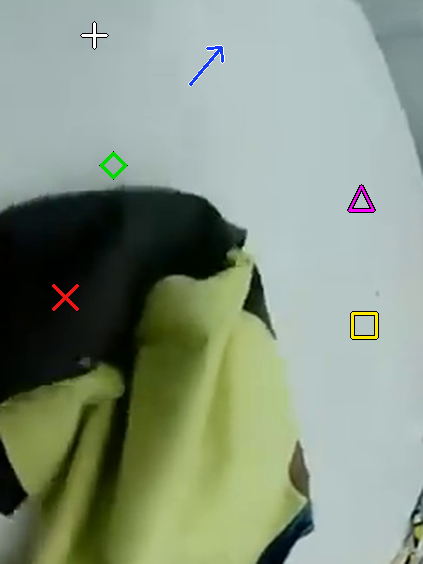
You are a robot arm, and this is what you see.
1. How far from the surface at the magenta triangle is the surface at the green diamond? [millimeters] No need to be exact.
Approx. 351 millimeters
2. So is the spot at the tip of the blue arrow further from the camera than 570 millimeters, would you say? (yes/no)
No
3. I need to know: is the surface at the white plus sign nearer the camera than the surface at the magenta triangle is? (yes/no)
Yes
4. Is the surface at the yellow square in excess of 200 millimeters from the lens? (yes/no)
Yes
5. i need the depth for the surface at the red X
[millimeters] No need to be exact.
Approx. 119 millimeters
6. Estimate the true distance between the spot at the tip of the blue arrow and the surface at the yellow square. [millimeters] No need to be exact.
Approx. 337 millimeters
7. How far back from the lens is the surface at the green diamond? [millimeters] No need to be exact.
Approx. 175 millimeters
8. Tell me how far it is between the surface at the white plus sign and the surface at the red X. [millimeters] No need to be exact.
Approx. 150 millimeters
